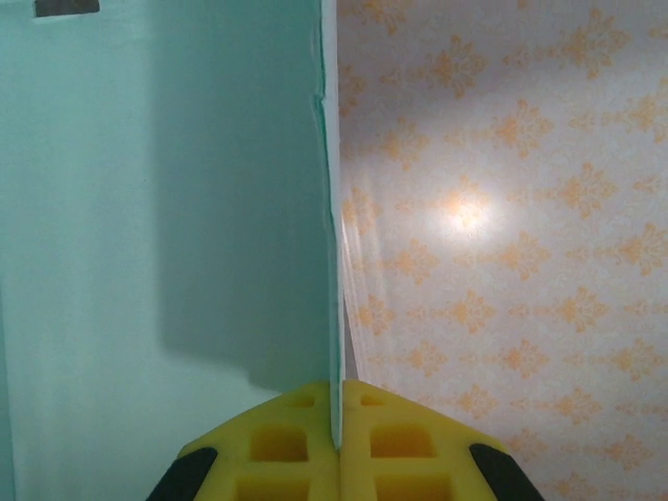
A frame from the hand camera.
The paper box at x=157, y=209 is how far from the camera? 4.5 in
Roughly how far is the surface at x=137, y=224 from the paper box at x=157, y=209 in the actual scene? 0.3 in
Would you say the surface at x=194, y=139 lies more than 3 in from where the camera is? yes
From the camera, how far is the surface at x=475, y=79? 16.3 in
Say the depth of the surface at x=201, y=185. 4.5 in
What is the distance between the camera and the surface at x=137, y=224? 4.5 in
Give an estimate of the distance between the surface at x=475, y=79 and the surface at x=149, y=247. 15.6 in
